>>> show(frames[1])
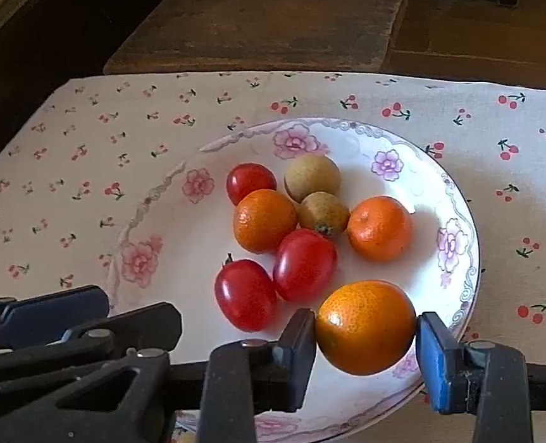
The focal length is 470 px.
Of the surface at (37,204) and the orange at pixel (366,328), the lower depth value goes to the orange at pixel (366,328).
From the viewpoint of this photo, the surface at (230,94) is 0.363 m away.
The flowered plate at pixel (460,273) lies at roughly 0.198 m from the camera.
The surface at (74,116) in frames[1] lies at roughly 0.401 m from the camera.
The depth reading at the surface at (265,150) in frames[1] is 0.283 m.
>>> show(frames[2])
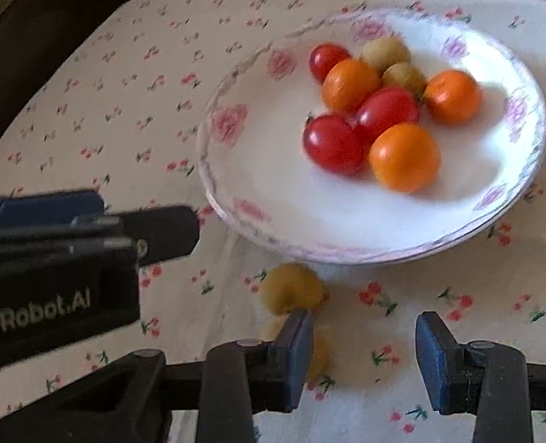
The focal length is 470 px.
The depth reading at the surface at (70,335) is 0.096 m.
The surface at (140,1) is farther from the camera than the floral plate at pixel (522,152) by 0.247 m.
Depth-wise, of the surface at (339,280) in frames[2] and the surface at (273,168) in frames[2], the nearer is the surface at (339,280) in frames[2].
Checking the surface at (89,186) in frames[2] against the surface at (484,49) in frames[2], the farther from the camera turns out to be the surface at (89,186) in frames[2].
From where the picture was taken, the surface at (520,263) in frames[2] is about 0.200 m away.
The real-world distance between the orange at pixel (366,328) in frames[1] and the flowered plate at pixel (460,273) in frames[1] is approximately 0.089 m.
